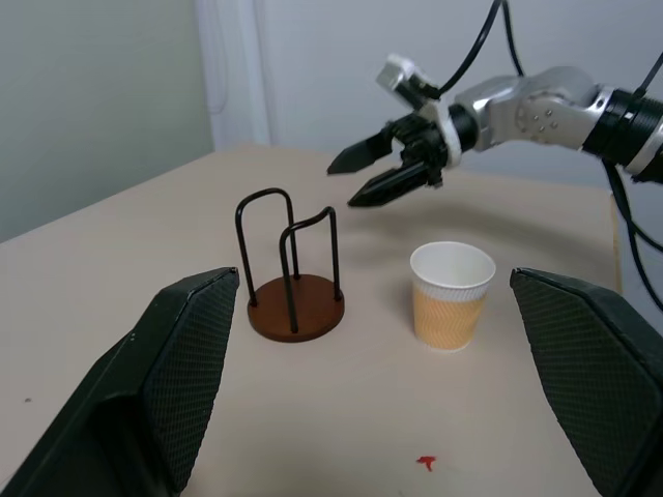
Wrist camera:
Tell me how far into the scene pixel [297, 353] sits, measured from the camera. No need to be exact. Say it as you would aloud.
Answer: Thirty-eight centimetres
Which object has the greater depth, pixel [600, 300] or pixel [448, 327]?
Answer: Pixel [448, 327]
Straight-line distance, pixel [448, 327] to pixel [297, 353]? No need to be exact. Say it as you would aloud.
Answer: Fourteen centimetres
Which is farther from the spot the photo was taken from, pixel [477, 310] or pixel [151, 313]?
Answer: Pixel [477, 310]
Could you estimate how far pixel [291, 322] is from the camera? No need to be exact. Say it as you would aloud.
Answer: Thirty-eight centimetres
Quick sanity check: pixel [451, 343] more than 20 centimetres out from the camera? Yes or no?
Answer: Yes
